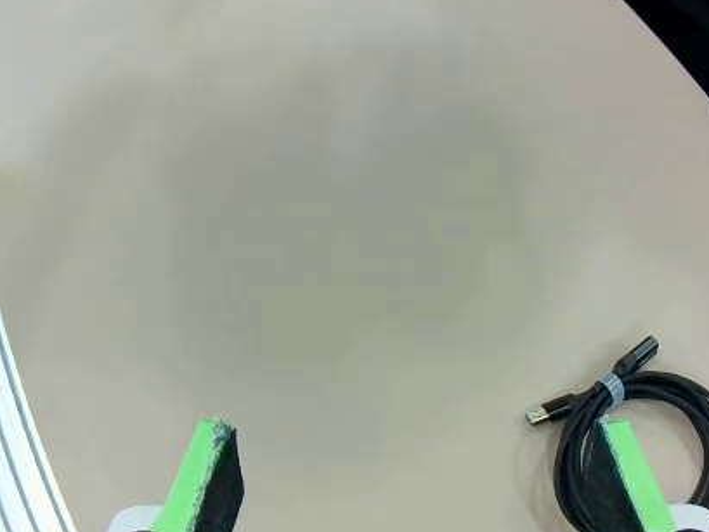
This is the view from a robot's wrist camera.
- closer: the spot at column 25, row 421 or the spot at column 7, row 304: The spot at column 7, row 304
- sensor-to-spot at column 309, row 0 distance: 515 mm
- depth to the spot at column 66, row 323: 410 mm
